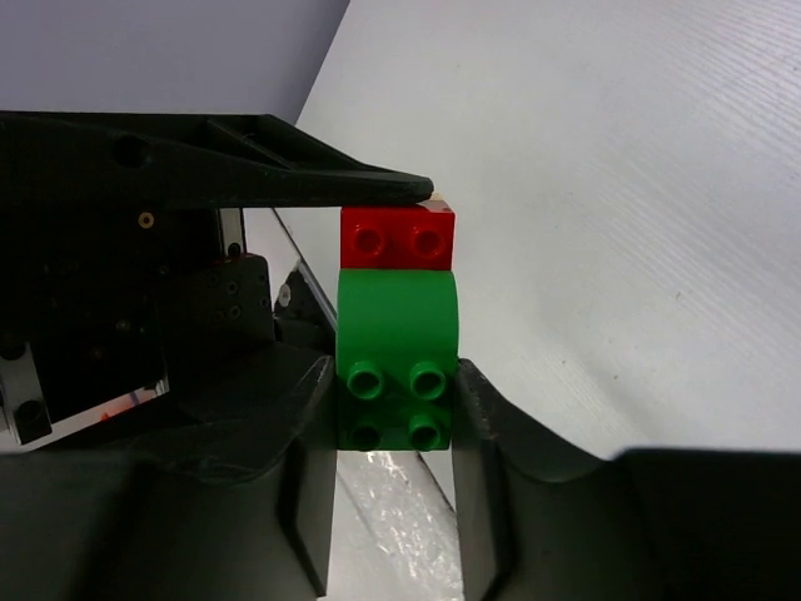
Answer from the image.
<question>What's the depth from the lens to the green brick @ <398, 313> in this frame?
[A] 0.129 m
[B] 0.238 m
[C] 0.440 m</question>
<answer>[A]</answer>
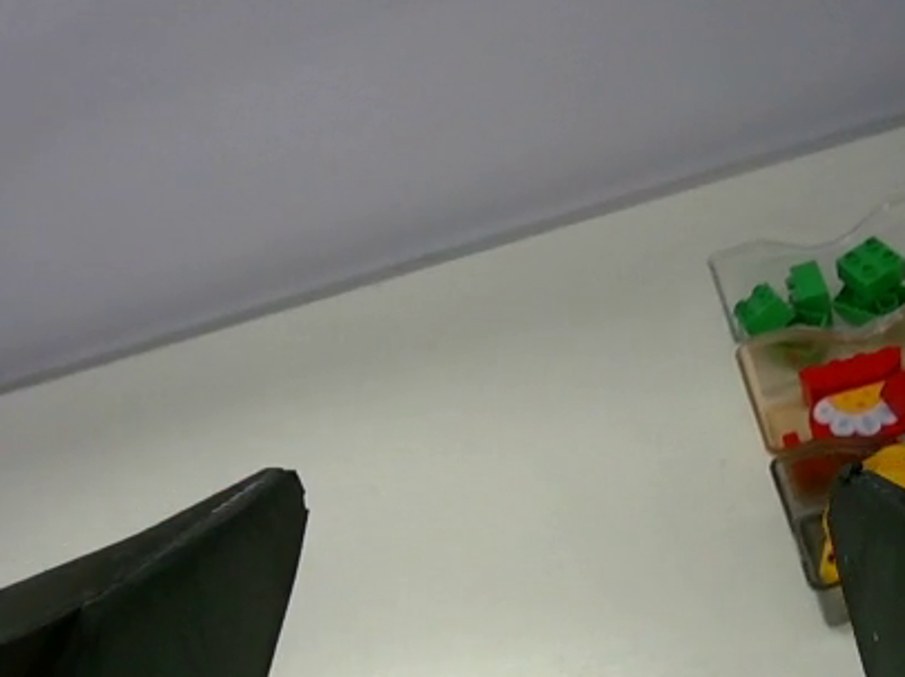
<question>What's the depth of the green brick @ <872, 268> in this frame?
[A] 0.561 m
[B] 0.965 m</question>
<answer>[A]</answer>
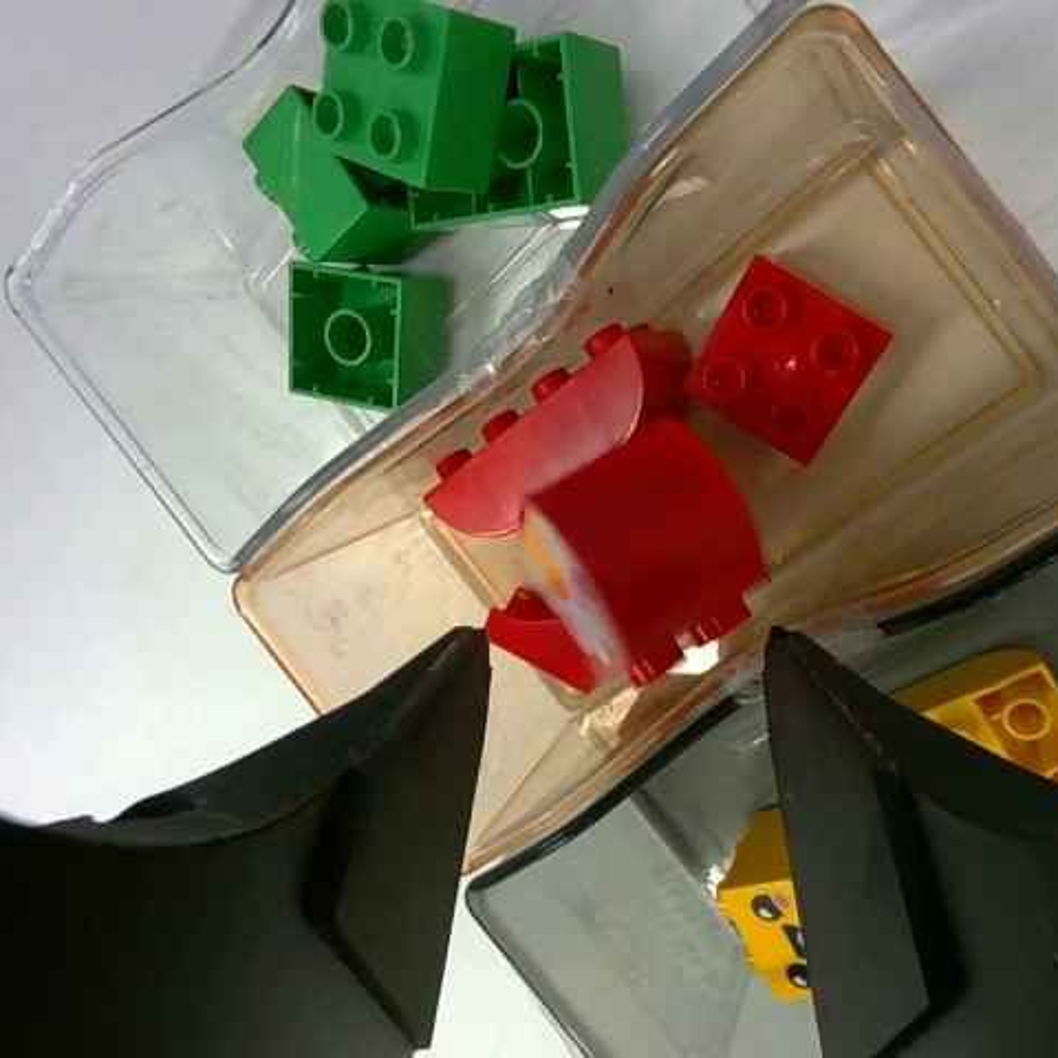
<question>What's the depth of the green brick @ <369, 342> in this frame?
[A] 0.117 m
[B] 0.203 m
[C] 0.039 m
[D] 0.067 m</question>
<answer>[B]</answer>
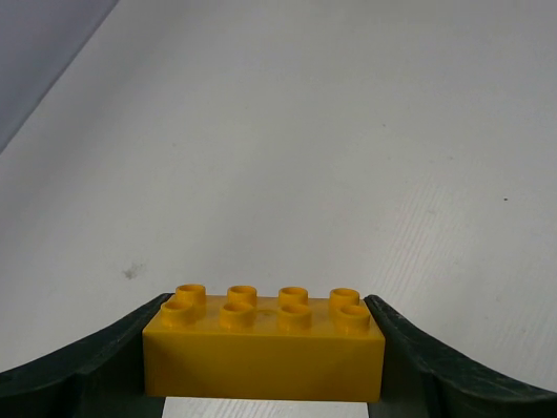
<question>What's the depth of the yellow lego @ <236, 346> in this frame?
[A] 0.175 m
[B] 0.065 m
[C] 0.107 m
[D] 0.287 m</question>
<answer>[C]</answer>
